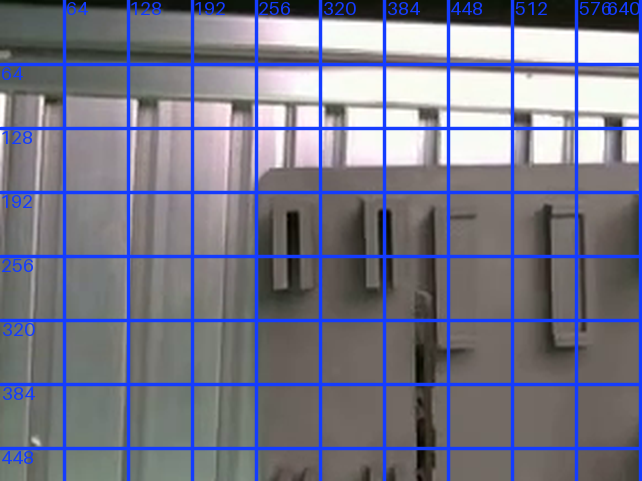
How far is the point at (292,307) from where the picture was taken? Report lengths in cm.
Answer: About 36.4 centimetres.
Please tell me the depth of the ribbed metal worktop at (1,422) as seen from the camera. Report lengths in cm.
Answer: About 37.3 centimetres.
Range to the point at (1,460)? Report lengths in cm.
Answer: About 37.3 centimetres.
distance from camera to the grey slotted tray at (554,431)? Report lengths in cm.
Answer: About 35.9 centimetres.
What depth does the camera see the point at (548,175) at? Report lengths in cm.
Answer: About 36.1 centimetres.
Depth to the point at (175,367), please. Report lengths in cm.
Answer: About 37.0 centimetres.
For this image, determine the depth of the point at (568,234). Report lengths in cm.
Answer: About 35.1 centimetres.
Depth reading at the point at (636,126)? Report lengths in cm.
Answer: About 36.6 centimetres.
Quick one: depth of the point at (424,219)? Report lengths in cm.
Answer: About 36.2 centimetres.
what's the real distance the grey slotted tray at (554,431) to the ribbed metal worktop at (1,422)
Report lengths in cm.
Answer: About 23.1 centimetres.
